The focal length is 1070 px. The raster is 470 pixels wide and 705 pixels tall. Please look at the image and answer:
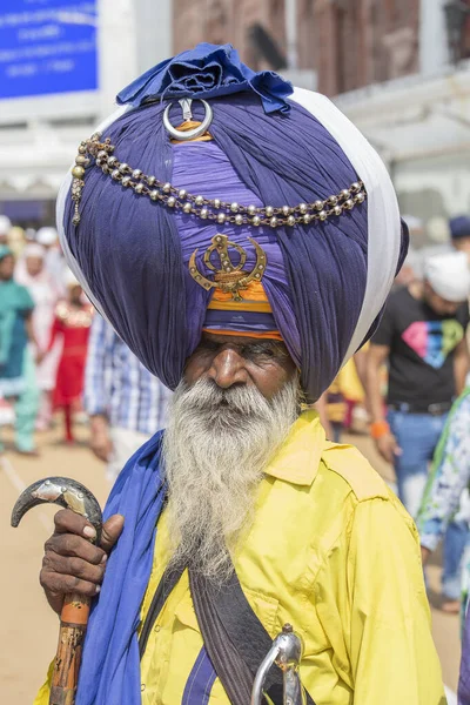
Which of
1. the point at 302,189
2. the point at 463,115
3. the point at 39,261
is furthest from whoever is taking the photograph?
the point at 463,115

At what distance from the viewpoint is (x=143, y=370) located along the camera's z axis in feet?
16.6

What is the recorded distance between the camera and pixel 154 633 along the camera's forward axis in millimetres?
2221

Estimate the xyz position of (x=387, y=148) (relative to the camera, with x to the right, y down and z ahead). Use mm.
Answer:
(2456, -3291, 17234)

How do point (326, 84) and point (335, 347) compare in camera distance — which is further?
point (326, 84)

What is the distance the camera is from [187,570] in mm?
2240

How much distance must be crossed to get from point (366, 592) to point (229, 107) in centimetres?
101

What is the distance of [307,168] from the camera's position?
2.14 metres

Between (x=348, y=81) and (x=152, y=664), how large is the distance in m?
20.5

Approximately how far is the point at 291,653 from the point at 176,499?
1.63 ft

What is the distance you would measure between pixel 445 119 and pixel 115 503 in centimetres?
1433

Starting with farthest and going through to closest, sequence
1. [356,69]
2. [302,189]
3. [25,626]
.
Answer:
[356,69], [25,626], [302,189]

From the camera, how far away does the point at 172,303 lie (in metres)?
2.21

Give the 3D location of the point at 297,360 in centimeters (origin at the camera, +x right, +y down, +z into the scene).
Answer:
(13, 2, 229)

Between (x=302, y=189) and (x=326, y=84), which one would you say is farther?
(x=326, y=84)

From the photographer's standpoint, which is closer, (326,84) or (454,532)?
(454,532)

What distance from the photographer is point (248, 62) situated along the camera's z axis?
84.4ft

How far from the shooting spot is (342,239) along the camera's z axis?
217 centimetres

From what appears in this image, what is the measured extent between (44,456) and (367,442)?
10.4ft

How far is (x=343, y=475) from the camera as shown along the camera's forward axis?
7.23ft

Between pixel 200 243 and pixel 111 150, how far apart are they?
0.94 ft

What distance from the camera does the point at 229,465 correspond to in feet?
7.43

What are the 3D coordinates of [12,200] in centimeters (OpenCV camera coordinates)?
(-591, -404, 2834)
